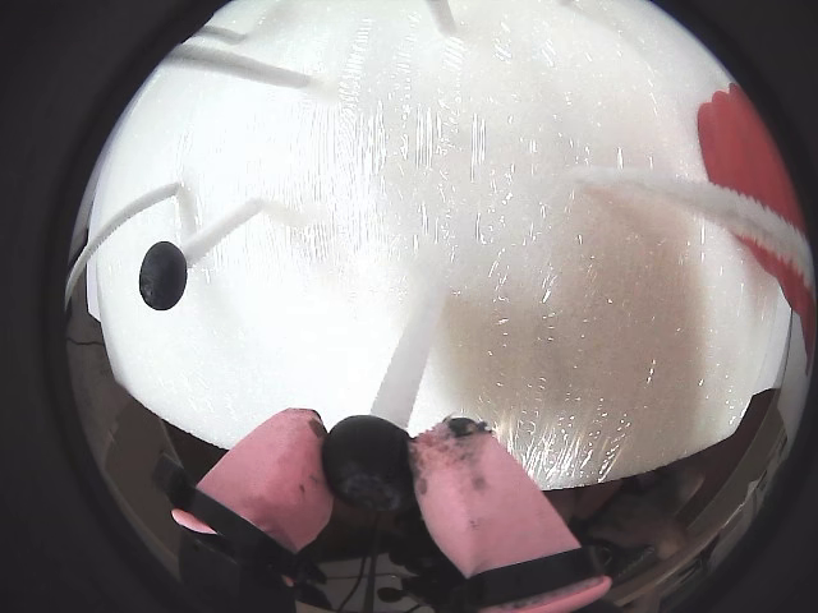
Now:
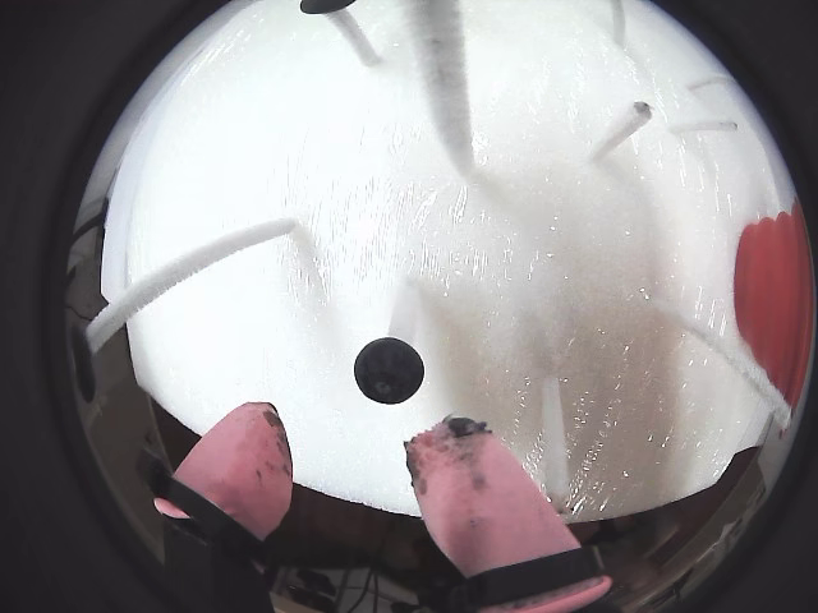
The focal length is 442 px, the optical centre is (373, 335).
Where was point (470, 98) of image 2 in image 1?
out of view
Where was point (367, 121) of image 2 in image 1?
out of view
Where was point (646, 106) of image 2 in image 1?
out of view
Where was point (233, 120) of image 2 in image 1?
out of view
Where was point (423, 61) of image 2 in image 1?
out of view
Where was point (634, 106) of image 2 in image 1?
out of view
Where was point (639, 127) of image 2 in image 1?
out of view
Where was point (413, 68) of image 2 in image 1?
out of view
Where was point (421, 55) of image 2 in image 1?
out of view
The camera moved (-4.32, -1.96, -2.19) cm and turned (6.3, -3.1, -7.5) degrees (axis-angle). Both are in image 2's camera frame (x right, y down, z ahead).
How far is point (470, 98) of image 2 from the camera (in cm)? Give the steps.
In image 1: out of view, so can't triangulate
Depth by eye ≈ 15.8 cm
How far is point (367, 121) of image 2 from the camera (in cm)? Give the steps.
In image 1: out of view, so can't triangulate
Depth by eye ≈ 15.7 cm
